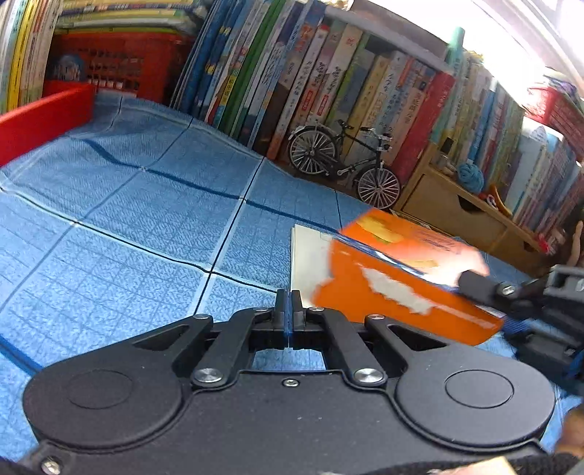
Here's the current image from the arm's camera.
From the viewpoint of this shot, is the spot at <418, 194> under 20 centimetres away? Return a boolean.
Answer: false
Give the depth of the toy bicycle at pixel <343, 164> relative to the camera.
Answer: The toy bicycle at pixel <343, 164> sits 37.5 centimetres from the camera.
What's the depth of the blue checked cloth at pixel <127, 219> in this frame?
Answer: In this image, the depth of the blue checked cloth at pixel <127, 219> is roughly 17.8 centimetres.
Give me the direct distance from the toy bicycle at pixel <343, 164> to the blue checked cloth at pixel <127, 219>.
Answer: As the crow flies, the toy bicycle at pixel <343, 164> to the blue checked cloth at pixel <127, 219> is 29.1 centimetres.
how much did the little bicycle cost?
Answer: can't tell from a photo
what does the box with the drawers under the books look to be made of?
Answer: It looks like it's made of wood.
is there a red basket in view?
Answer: yes, there is
